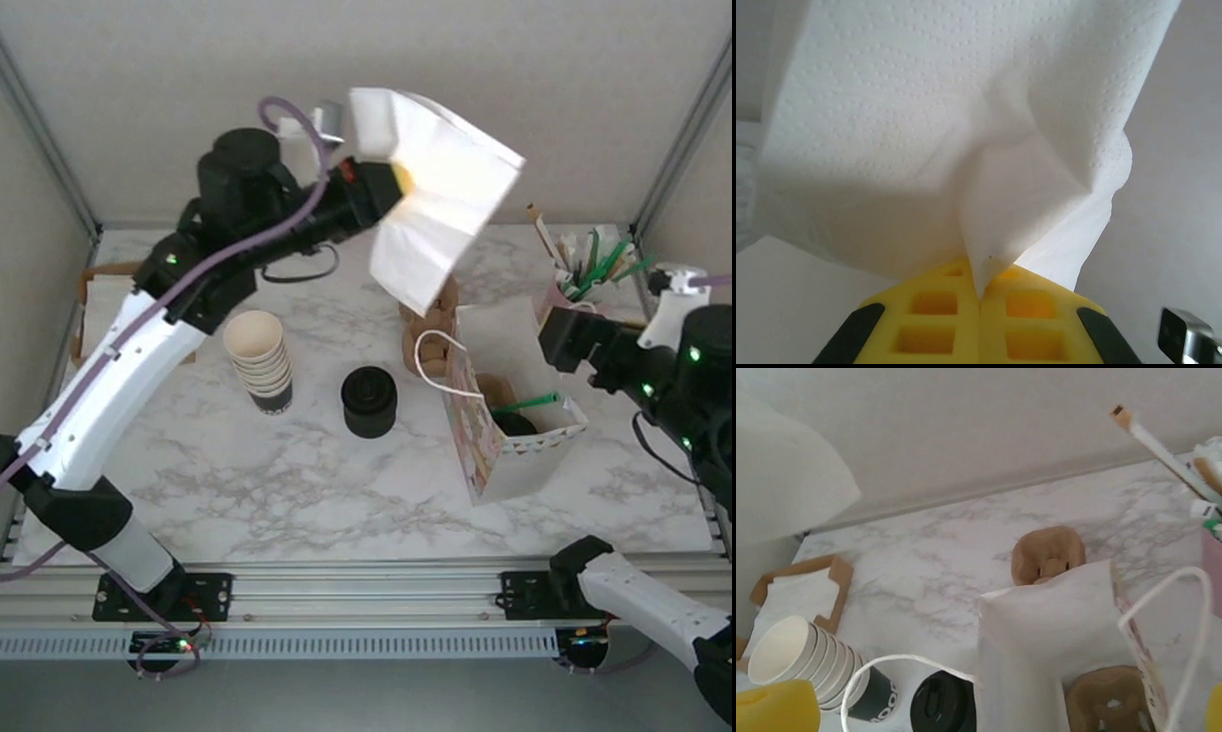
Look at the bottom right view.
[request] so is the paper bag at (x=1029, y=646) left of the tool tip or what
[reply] no
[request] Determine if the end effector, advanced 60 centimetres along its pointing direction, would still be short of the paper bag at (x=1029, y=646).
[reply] no
